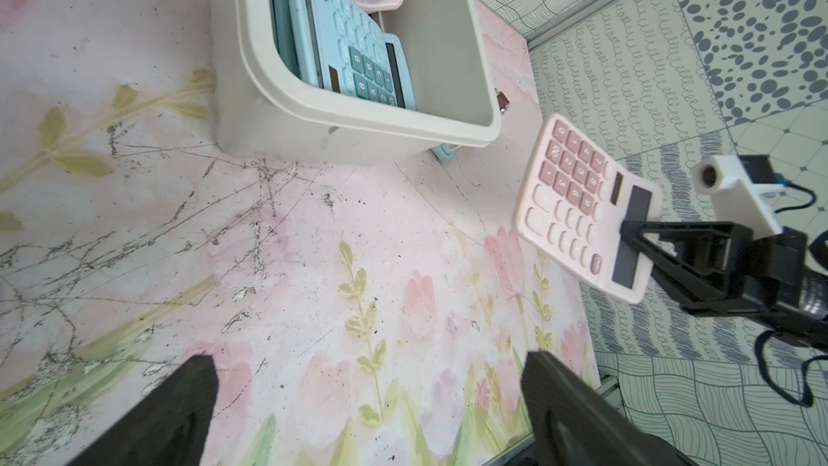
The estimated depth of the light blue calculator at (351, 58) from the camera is 25.2 cm.
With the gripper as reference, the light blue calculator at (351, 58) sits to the left.
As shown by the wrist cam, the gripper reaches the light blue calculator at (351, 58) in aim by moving up.
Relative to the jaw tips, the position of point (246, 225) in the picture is higher.
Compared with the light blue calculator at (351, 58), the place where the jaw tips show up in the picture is lower.
